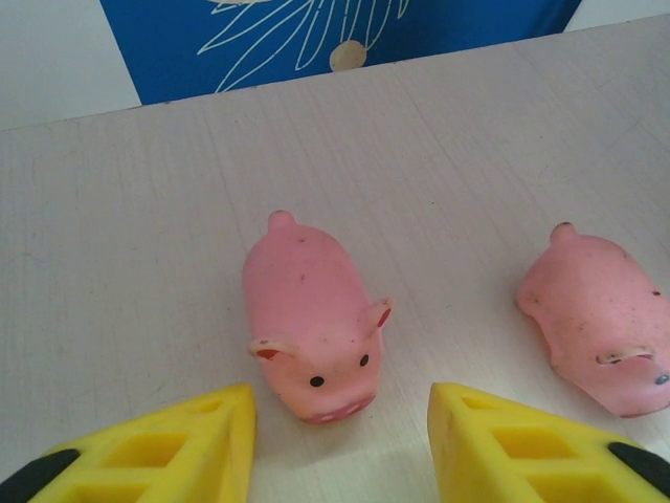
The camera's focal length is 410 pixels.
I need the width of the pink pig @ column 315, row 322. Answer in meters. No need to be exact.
Roughly 0.03 m
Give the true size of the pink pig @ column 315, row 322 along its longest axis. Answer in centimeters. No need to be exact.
Roughly 4 cm
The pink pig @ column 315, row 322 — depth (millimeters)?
Roughly 85 mm
